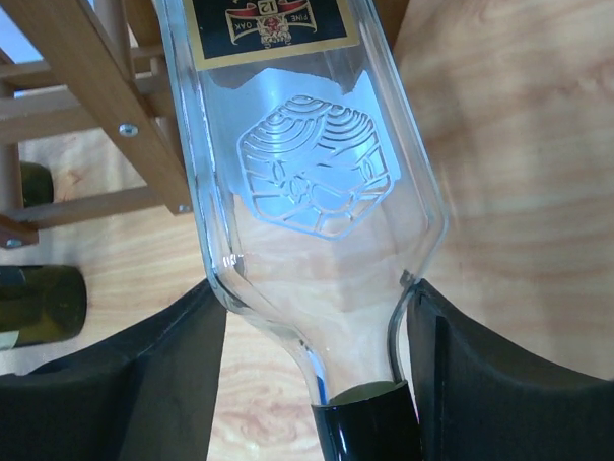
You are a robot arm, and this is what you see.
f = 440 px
The wine bottle at [318, 163] sits 11.4cm from the camera.
The z-distance from the camera to the wine rack at [74, 67] is 15.5cm.
Between pixel [316, 270] and pixel [557, 179], the nearer to the camera turns out to be pixel [316, 270].
Pixel [219, 285] has a depth from the camera of 11.4cm.
The distance from the wine rack at [74, 67] to the wine bottle at [318, 163] is 10.0cm.
Of pixel [434, 161] and pixel [246, 458], the camera is closer to pixel [434, 161].
